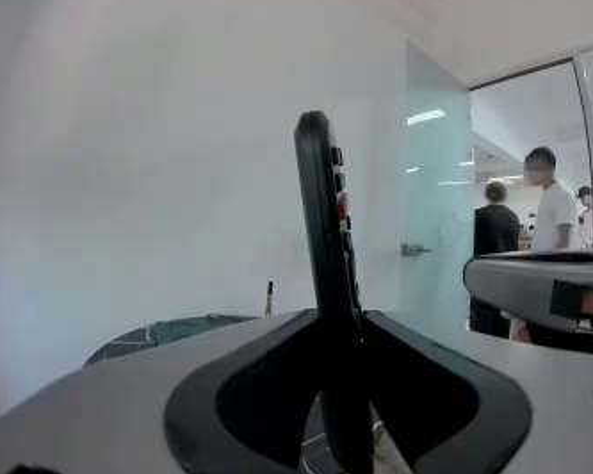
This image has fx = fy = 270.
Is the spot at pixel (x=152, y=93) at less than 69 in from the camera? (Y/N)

Y.

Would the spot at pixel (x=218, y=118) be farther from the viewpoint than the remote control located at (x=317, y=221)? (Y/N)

Y.

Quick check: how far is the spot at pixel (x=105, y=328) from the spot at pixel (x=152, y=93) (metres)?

Around 0.883 m.

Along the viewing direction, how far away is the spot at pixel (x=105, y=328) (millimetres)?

Around 921 mm.

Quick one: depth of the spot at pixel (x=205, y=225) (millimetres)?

Around 1049 mm.

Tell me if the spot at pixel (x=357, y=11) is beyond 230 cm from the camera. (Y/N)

N.

